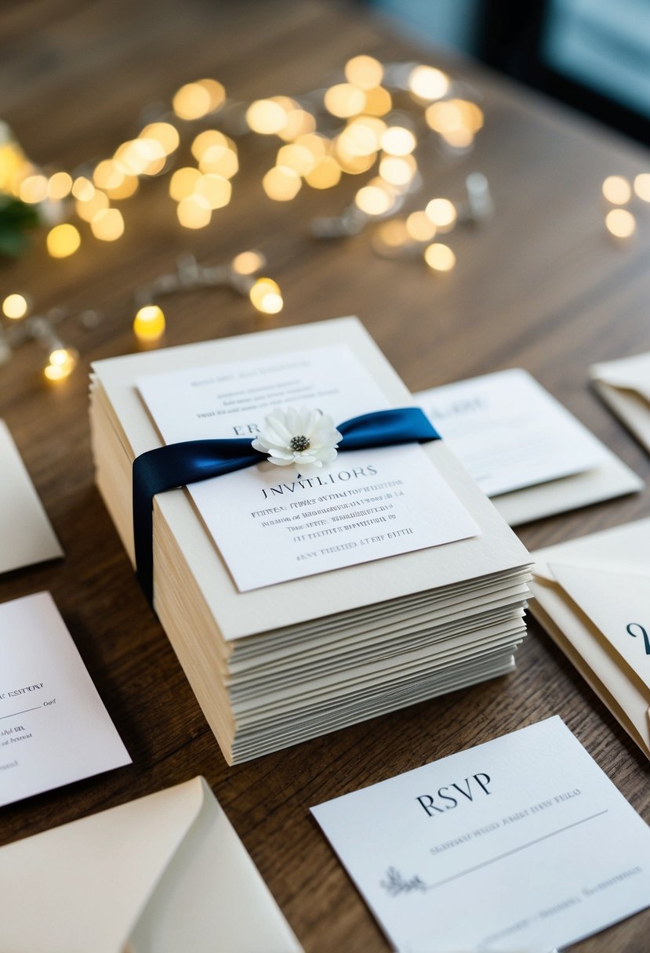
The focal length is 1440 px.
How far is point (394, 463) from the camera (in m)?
0.635
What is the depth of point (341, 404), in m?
0.661
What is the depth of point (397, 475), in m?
0.629
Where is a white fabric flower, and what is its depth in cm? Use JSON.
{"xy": [299, 437], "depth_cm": 62.1}
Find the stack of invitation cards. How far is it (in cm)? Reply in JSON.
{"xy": [308, 539], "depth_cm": 59.3}
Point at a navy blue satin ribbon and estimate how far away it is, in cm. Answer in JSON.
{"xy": [244, 455], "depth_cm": 62.5}
